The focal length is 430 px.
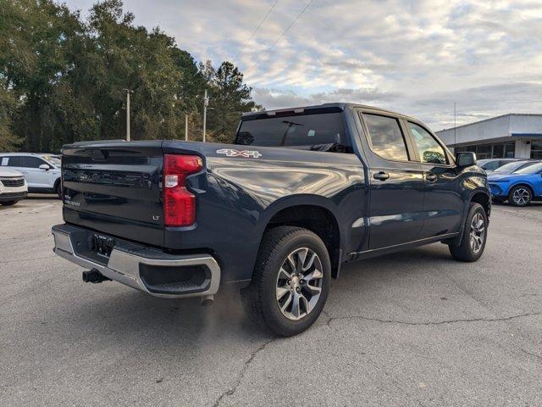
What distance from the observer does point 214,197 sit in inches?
117

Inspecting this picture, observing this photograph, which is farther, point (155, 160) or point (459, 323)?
point (459, 323)

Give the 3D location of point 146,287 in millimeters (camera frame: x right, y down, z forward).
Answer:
(-823, 554, 2881)

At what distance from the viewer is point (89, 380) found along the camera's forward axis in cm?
288

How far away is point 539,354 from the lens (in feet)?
10.9

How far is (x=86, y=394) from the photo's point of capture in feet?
8.93

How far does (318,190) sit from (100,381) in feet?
7.07

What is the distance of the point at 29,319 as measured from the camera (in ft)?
12.8

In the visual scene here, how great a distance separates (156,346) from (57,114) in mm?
33045

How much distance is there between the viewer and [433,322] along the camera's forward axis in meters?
3.90

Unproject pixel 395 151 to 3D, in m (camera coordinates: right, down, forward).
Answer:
(1.35, -0.56, 4.69)

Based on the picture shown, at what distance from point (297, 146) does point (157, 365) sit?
99.1 inches

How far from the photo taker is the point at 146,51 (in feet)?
122

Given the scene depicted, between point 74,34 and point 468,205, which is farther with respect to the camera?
point 74,34

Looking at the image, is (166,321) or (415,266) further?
(415,266)

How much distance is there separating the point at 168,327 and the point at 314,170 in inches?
72.7

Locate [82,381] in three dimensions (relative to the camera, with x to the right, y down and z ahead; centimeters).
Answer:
(-124, 117, 286)

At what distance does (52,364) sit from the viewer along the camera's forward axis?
122 inches

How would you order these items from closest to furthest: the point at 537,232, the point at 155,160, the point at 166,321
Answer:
the point at 155,160 → the point at 166,321 → the point at 537,232

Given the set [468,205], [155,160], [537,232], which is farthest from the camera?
[537,232]

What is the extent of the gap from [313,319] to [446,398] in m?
1.26

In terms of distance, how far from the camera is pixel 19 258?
20.3 feet

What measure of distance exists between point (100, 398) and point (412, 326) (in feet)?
8.36
